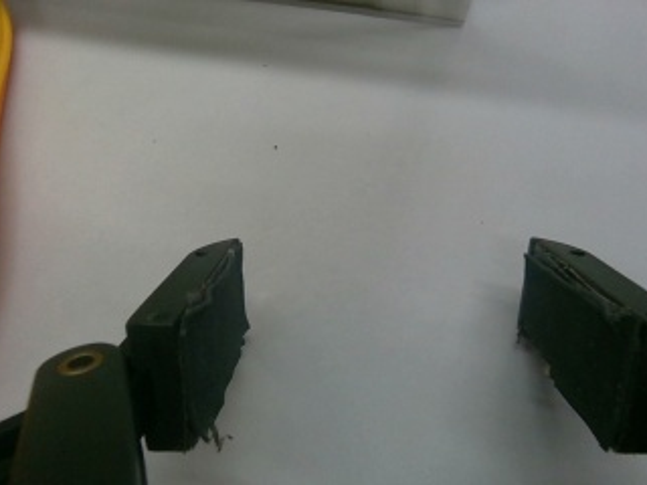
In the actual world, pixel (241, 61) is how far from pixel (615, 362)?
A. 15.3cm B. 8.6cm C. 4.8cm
A

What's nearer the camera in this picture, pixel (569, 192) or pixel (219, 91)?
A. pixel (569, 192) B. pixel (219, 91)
A

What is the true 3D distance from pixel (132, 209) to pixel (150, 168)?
1.6cm

